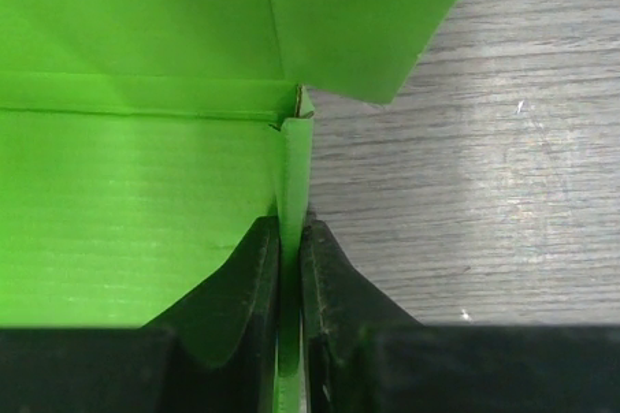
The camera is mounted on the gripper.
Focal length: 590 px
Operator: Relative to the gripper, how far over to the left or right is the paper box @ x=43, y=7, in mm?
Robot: That's 43 mm to the left.
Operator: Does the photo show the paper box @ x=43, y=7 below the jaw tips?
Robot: No.
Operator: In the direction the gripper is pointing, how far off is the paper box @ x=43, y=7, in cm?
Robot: Roughly 0.8 cm.
